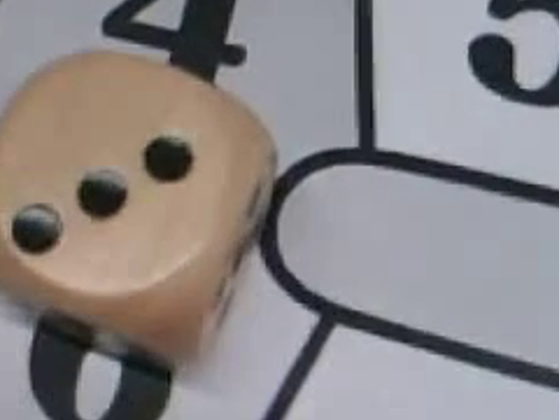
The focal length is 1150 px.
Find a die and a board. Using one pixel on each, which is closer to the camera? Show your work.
Die: at (117, 225), depth ~ 12.3 cm
Board: at (518, 292), depth ~ 14.6 cm
Comparison: 12.3 < 14.6
Closer to the camera: die
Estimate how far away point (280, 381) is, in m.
0.15
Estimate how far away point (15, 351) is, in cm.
15.0
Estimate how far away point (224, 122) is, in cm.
12.6
